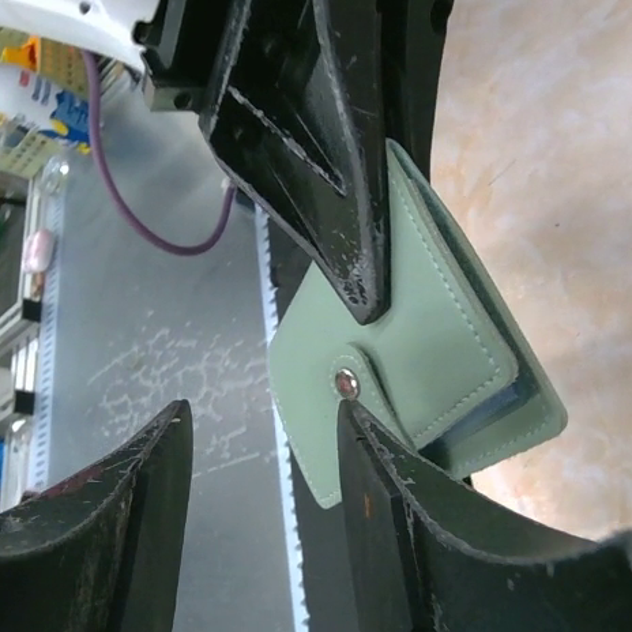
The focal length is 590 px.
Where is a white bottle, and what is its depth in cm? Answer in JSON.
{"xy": [49, 109], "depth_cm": 68.1}
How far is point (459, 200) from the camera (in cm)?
35.0
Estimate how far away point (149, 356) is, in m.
0.538
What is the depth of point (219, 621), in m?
0.400
